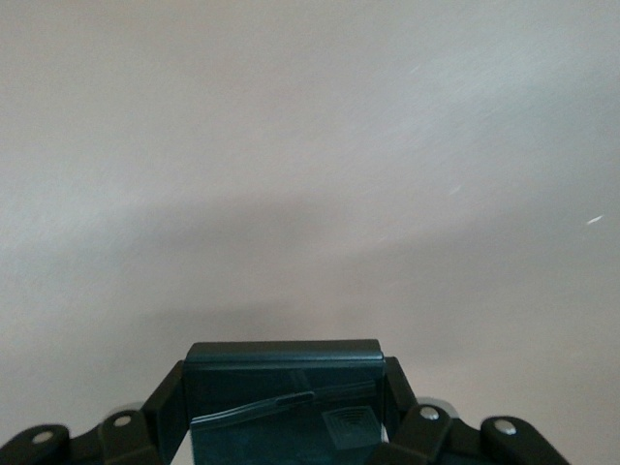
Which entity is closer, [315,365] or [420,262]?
[315,365]

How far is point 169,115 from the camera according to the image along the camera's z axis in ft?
0.795

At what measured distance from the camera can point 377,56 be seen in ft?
0.773

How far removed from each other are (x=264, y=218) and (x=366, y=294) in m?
0.088

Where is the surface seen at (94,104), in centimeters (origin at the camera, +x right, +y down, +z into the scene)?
(-14.1, -8.4, 24.1)

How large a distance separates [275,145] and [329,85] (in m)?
0.051

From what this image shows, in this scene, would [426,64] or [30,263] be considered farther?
[30,263]

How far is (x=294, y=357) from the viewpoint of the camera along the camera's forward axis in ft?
0.461

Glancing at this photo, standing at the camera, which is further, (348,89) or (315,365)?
(348,89)

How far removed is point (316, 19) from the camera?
0.232m

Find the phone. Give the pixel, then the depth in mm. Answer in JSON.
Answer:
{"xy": [287, 397], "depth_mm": 139}

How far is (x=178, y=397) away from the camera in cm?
13.1

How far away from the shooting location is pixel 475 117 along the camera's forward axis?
24.2cm

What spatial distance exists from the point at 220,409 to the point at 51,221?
0.198 m

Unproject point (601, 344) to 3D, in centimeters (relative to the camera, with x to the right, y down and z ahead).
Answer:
(20.8, 8.0, 26.7)

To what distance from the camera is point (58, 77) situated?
23.8 cm

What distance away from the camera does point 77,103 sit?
24.1 cm

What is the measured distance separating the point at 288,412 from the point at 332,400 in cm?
1.7
